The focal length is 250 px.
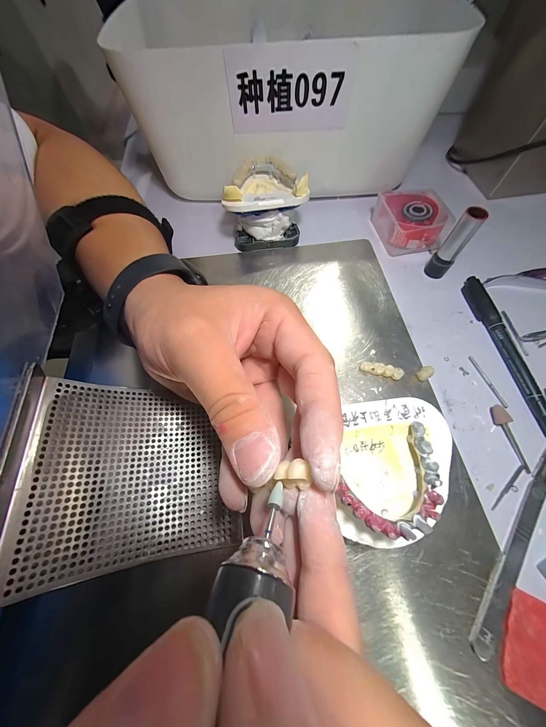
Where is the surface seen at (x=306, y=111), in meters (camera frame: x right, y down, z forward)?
(0.029, -0.218, 0.213)

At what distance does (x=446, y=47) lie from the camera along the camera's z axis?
184 mm

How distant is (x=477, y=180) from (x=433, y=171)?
13.8cm

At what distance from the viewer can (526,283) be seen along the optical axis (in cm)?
22.6

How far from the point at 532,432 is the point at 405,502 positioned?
0.441ft

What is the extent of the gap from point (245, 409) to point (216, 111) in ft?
0.887

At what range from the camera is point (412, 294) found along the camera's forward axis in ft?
0.758

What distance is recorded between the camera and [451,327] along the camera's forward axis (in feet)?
0.697

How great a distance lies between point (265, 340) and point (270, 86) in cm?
22.5

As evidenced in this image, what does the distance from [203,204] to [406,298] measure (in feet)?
0.842

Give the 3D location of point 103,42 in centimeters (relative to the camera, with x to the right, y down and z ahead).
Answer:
(-12.9, -24.4, 18.7)

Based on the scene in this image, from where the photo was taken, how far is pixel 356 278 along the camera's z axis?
0.240 metres

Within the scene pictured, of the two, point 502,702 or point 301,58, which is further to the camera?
point 301,58

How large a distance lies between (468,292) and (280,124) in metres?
0.228

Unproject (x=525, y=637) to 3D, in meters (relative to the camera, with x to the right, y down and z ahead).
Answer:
(0.133, 0.144, 0.130)

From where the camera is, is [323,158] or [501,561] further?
[323,158]

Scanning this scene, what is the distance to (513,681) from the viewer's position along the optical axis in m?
0.123

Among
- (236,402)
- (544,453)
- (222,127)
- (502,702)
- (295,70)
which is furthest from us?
(222,127)

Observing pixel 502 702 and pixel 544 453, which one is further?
pixel 544 453

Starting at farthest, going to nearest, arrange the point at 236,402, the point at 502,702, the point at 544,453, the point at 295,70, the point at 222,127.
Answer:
the point at 222,127 → the point at 295,70 → the point at 544,453 → the point at 502,702 → the point at 236,402

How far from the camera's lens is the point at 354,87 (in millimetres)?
198

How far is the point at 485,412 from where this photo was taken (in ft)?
0.593

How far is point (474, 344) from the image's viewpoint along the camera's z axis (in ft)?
0.669
